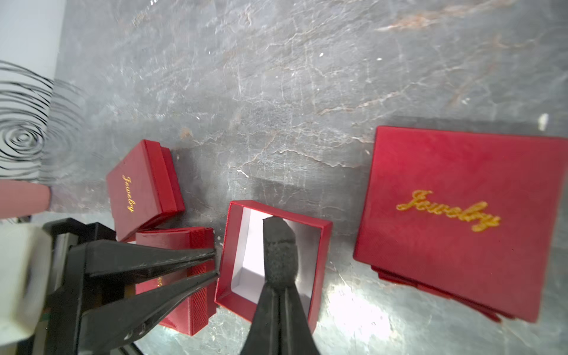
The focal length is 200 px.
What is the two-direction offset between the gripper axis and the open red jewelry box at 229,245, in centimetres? left 4.3cm, then down 3.9cm
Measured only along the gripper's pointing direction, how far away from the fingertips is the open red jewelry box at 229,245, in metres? roughly 0.066m
